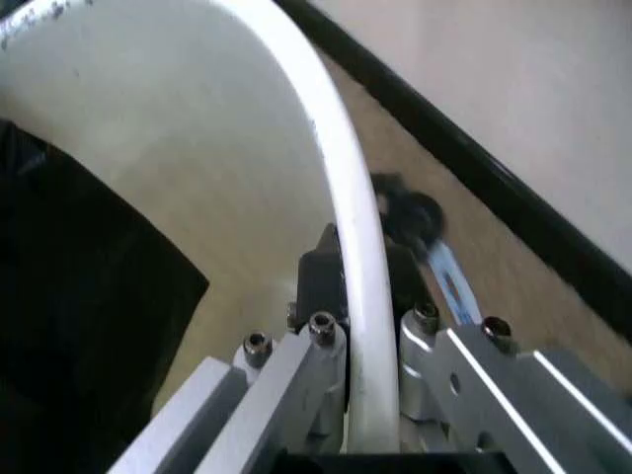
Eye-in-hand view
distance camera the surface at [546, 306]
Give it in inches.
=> 12.4 inches
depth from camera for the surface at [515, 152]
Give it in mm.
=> 290 millimeters
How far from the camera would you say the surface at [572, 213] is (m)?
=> 0.276 meters
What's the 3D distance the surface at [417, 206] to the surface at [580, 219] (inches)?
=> 5.8 inches
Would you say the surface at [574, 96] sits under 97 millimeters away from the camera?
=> nope
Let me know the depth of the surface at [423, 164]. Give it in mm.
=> 385 millimeters
